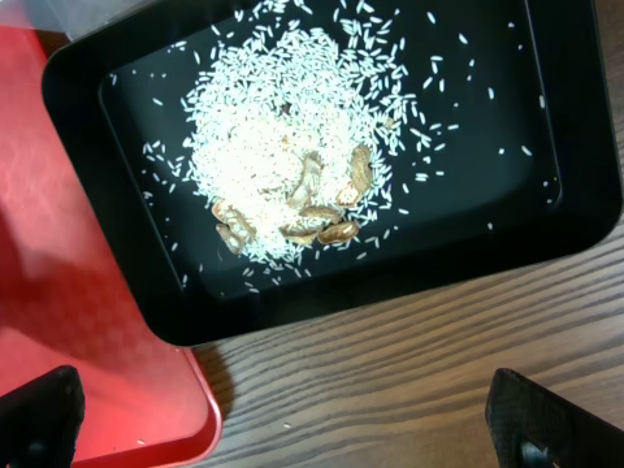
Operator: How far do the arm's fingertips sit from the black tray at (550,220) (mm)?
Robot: 217 millimeters
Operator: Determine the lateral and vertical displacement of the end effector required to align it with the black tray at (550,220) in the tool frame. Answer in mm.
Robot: right: 153 millimeters, then down: 23 millimeters
